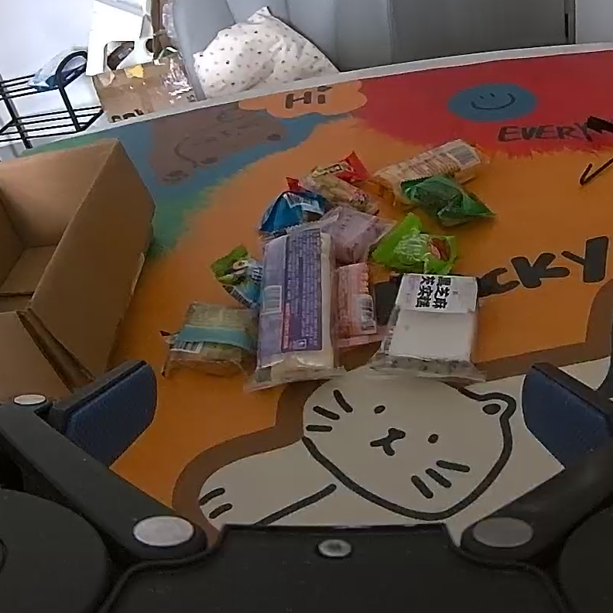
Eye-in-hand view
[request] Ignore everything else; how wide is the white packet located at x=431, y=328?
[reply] approx. 5.4 centimeters
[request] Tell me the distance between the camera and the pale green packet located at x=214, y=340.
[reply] approx. 37.2 centimeters
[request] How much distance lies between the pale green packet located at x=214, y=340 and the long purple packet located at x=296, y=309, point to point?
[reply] approx. 6.0 centimeters
